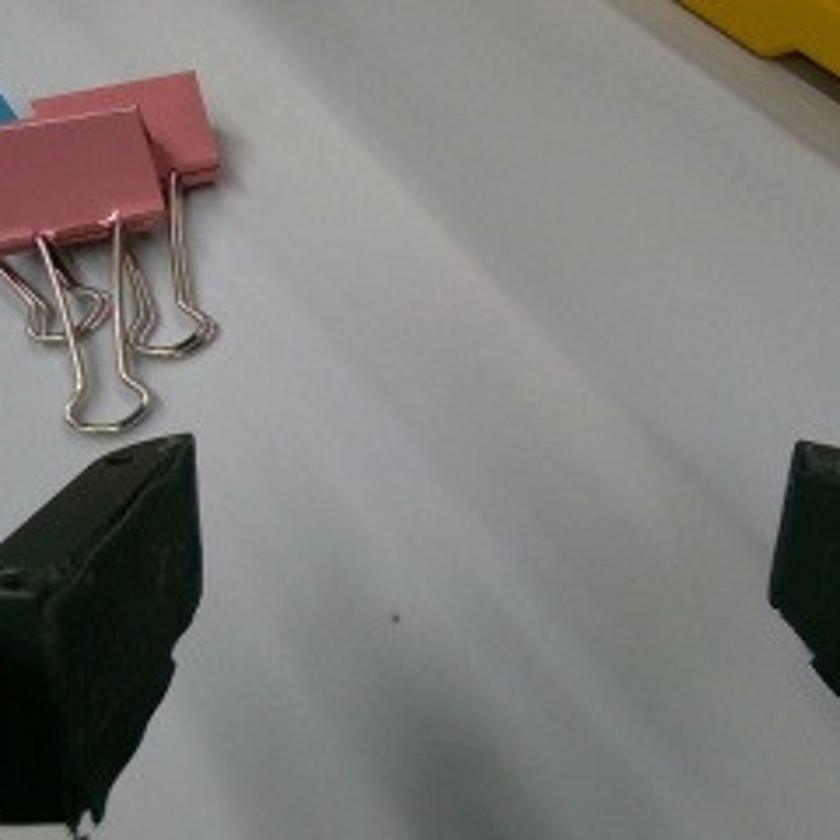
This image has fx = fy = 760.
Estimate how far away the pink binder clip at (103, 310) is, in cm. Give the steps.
Real size ~ 7.1 cm
Opposite edges: (43, 121), (138, 418)
Apparent size = sqrt((138 - 43)**2 + (418 - 121)**2) = 312 px
Distance from the camera = focal length * real size / apparent size = 760 * 7.1 / 312 = 17.3 cm
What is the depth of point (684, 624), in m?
0.145
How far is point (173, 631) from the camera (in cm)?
7.9
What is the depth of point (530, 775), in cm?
13.1
